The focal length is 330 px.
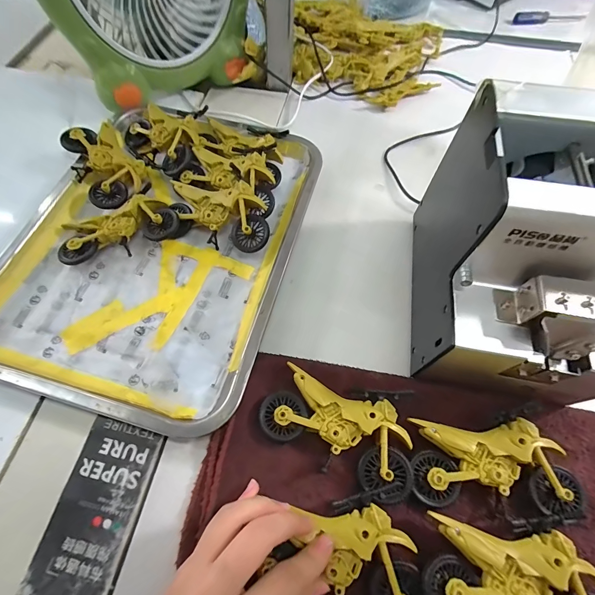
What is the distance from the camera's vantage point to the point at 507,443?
0.786ft

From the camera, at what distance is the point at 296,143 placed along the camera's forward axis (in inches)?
15.52

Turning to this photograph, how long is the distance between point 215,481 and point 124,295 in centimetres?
18.5

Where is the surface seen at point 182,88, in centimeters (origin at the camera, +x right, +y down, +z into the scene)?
(-15.7, -27.9, 45.1)

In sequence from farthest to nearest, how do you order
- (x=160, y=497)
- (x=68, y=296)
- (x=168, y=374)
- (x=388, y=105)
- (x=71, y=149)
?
(x=388, y=105) → (x=71, y=149) → (x=68, y=296) → (x=168, y=374) → (x=160, y=497)

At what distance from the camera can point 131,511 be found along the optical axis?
222 millimetres

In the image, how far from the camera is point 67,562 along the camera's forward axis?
0.205m

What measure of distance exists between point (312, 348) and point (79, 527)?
0.720ft

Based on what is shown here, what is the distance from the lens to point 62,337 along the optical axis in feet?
0.907

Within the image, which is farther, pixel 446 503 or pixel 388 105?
pixel 388 105

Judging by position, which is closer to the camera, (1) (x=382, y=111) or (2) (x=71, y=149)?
(2) (x=71, y=149)

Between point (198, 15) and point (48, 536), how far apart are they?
1.927 feet

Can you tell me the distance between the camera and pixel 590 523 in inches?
9.26

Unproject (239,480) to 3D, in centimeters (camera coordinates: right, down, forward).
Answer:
(-4.3, 13.6, 23.1)

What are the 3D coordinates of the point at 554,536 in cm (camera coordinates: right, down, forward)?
(16.8, 15.8, 21.6)

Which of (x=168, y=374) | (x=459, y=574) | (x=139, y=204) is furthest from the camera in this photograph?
(x=139, y=204)

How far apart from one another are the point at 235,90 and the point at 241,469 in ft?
1.597

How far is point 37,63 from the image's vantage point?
0.571 m

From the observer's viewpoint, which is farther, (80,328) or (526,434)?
(80,328)

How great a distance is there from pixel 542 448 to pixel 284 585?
0.668 ft

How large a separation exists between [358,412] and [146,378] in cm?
17.3

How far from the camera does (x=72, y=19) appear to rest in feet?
1.133

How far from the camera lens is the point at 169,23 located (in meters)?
0.401
